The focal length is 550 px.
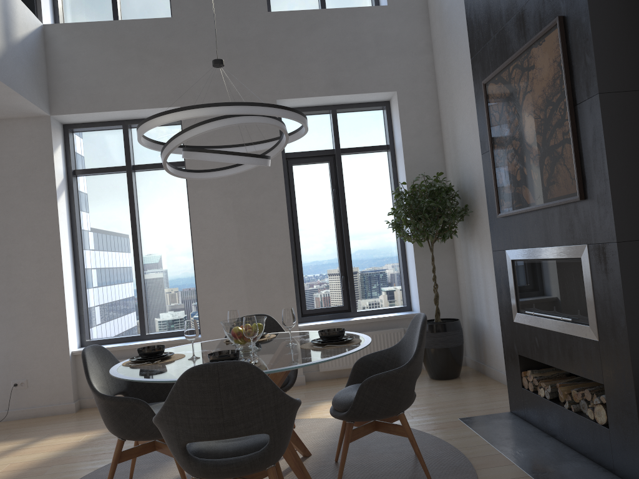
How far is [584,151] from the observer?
2.87m

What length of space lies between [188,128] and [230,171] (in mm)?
719

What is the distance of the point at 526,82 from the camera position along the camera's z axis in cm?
338

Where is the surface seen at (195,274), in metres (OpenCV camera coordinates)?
(-1.35, 0.38, 6.01)

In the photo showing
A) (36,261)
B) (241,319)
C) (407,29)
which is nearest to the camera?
(241,319)

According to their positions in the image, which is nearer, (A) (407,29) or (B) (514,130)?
(B) (514,130)

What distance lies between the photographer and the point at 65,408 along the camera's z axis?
5.48 m

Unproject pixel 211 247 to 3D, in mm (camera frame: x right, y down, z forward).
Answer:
(-1117, 87, 5707)

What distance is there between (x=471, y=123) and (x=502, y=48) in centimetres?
150

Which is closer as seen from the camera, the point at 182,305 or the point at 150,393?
the point at 150,393

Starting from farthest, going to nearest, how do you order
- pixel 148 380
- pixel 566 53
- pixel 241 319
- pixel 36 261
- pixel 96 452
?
pixel 36 261 → pixel 96 452 → pixel 241 319 → pixel 566 53 → pixel 148 380

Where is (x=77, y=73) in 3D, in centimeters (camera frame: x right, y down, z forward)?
(-248, -170, 567)

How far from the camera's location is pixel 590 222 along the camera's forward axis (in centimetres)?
288

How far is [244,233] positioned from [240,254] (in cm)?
22

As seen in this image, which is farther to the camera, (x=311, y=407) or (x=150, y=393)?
(x=311, y=407)

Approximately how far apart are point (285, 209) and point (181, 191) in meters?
1.25

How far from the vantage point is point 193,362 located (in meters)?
3.02

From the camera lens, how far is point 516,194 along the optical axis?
365 cm

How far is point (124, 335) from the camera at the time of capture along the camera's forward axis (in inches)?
237

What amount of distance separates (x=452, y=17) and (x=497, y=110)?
2.03 metres

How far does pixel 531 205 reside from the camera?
3453mm

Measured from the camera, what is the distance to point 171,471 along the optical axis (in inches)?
139

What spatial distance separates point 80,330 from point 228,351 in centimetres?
370
